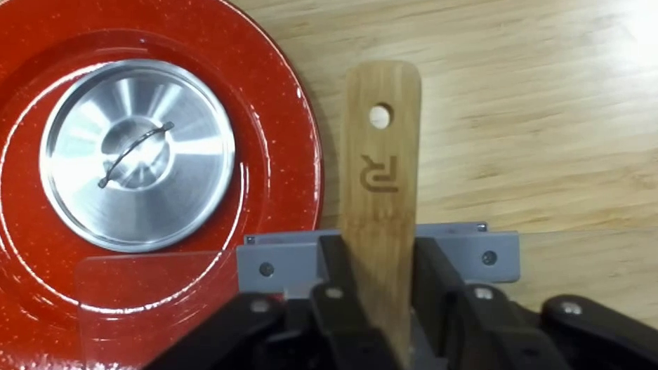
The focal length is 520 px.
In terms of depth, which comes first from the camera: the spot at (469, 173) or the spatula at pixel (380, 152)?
The spatula at pixel (380, 152) is closer to the camera.
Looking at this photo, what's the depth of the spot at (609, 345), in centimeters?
Its depth is about 11.0 cm.
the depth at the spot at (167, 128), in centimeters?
The spot at (167, 128) sits about 31.2 cm away.
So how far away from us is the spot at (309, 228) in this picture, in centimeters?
That's 29.9 cm.
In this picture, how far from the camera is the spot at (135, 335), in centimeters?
That's 28.9 cm.
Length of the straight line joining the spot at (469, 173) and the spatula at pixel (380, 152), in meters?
0.176 m
